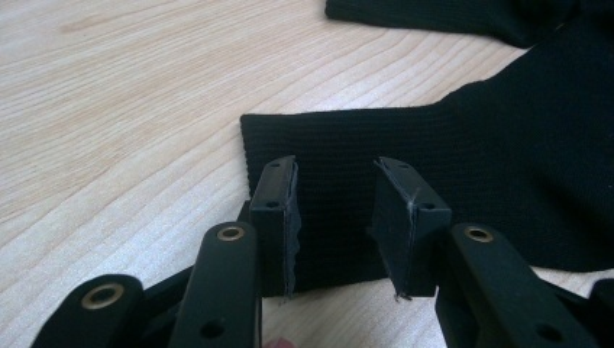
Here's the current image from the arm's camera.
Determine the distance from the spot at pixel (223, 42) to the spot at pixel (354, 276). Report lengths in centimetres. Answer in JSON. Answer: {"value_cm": 13}
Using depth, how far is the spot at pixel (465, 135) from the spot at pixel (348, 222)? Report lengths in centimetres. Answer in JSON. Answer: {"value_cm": 8}
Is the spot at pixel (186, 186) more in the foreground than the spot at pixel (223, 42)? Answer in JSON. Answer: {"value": true}
